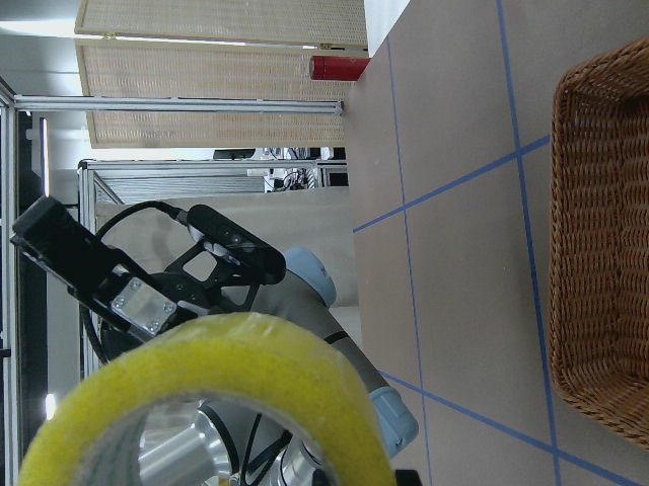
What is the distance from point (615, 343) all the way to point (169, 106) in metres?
1.232

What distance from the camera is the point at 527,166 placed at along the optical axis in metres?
0.631

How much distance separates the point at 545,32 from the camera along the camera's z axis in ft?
1.915

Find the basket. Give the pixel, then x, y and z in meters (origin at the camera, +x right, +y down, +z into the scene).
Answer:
(604,252), at (0.291, 0.012, 0.484)

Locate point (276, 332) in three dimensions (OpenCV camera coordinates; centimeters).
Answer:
(-1.2, 2.2, 11.4)

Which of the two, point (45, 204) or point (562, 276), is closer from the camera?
point (45, 204)

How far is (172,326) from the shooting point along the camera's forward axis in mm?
281

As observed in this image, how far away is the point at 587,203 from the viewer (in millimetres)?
484

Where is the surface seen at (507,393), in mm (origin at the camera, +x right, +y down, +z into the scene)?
(275, 230, 704)

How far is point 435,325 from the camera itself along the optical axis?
92.2 centimetres

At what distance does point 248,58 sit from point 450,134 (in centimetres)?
123.9

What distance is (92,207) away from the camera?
1.834 metres

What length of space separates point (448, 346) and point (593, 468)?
1.141ft

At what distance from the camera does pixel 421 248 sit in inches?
38.00

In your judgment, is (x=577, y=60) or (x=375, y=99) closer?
(x=577, y=60)

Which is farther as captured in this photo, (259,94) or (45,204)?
(259,94)

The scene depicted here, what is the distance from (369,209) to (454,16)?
571mm

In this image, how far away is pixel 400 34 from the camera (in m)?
1.012

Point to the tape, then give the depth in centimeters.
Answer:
(204, 392), 10.1 centimeters
